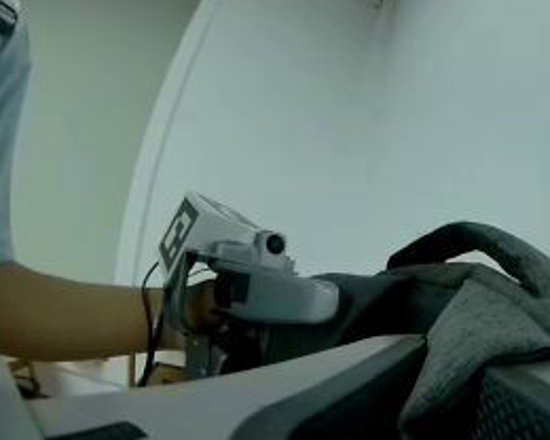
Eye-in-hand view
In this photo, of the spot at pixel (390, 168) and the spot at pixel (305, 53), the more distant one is the spot at pixel (305, 53).
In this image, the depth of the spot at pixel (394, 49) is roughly 126 centimeters.
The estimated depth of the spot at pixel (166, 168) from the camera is 123 centimeters.
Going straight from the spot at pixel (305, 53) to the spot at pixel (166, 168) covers 72 centimeters.
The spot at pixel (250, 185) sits 123 centimeters from the camera.
